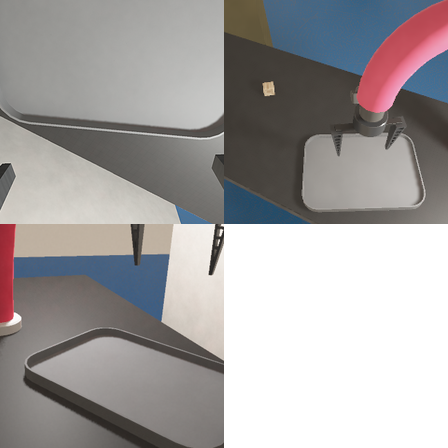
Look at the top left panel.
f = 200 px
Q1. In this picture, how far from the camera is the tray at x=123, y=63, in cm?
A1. The tray at x=123, y=63 sits about 24.0 cm away.

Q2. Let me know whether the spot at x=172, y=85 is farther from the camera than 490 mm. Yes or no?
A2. No.

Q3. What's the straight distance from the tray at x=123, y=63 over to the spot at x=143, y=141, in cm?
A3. Somewhere around 12.0 cm.

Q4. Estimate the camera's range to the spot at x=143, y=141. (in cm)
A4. Its depth is about 29.4 cm.

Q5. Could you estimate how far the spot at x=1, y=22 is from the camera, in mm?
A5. It's 220 mm away.

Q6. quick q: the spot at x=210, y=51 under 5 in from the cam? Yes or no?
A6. No.

